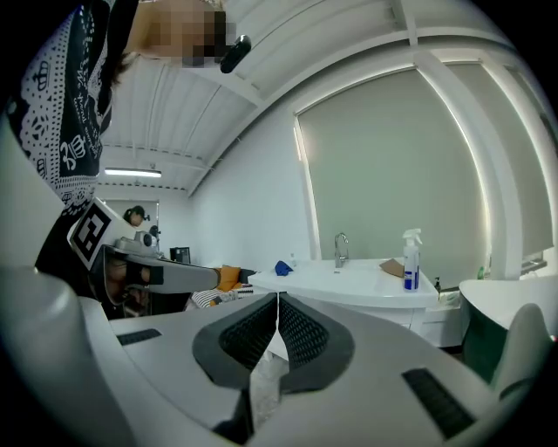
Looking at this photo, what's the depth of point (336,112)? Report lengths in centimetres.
105.5 cm.
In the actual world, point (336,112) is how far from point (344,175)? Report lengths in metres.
0.759 m.
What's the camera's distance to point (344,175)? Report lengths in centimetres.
106.8 cm.
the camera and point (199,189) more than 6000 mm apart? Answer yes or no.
No.
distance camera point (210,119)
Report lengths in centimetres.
156.4 cm.
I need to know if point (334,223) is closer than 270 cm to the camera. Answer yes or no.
Yes.
